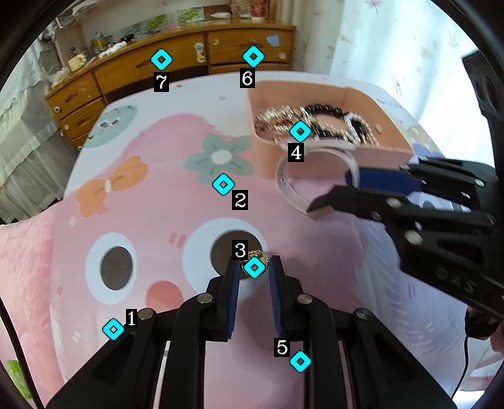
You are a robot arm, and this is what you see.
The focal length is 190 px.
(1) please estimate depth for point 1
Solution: It's about 4.4 in away.
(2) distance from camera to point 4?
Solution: Maybe 7.8 in.
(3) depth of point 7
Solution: That's 20.0 in.
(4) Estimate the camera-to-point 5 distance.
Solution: 4.3 in from the camera.
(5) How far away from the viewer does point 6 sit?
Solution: Its depth is about 23.0 in.
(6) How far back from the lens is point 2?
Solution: Somewhere near 7.1 in.
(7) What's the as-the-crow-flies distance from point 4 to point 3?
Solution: Somewhere around 6.2 in.
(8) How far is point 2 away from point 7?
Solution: About 28.8 in.
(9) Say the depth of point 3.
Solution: 4.9 in.
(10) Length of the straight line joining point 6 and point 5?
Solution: roughly 34.5 in
